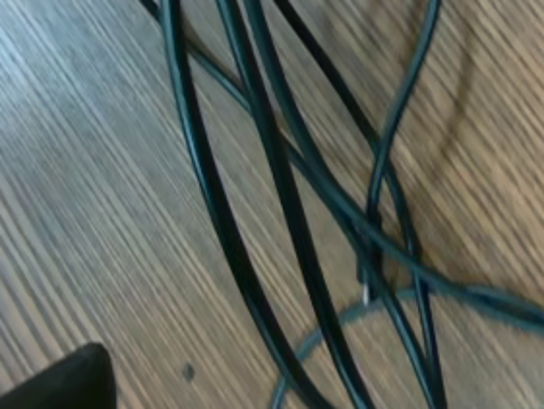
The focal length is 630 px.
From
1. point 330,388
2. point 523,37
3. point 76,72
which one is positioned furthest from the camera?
point 76,72

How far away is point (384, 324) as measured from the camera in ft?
0.621

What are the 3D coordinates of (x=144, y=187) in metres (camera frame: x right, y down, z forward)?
(-0.041, -0.006, 0.213)

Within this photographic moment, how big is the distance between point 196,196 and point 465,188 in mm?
85

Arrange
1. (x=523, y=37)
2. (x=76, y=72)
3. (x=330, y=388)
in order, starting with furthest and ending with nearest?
(x=76, y=72) > (x=330, y=388) > (x=523, y=37)

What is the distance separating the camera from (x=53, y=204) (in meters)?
0.227

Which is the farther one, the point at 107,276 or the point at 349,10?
the point at 107,276

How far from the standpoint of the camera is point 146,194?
21.4 cm

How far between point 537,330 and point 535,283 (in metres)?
0.013

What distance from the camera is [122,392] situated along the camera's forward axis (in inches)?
8.85

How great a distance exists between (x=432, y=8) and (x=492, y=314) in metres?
0.089

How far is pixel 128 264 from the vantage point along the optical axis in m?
0.219

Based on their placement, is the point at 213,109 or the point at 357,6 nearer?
the point at 357,6

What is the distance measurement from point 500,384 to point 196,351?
96 millimetres

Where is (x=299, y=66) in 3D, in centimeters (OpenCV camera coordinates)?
(0.9, -4.2, 19.0)

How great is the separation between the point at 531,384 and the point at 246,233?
0.096 meters

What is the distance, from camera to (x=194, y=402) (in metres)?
0.215

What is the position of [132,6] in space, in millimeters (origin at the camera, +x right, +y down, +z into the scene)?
(-45, -65, 208)

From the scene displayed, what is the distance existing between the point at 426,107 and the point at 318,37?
39 millimetres

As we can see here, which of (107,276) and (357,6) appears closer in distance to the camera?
(357,6)

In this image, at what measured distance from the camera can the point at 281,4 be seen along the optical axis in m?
0.189

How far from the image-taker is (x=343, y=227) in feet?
0.615

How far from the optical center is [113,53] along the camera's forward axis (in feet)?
0.696
